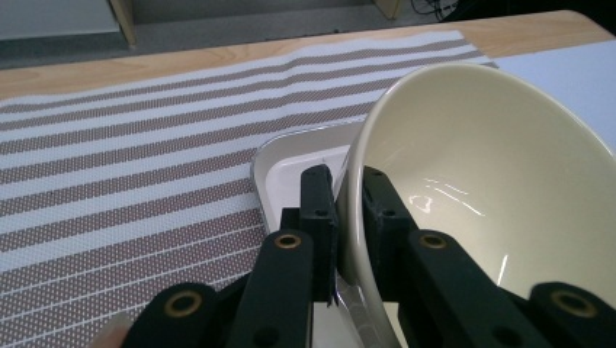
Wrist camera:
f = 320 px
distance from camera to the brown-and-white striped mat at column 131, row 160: 20.6 centimetres
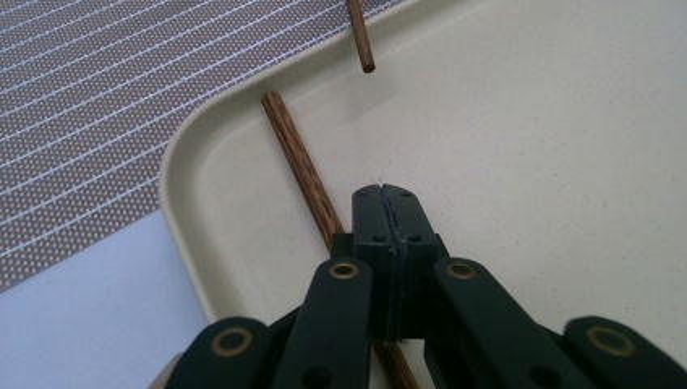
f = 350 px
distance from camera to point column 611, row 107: 13.1 centimetres
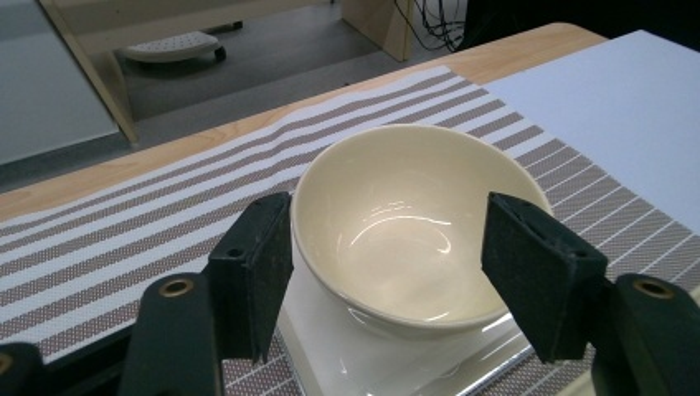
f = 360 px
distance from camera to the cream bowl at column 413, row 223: 24.4 centimetres
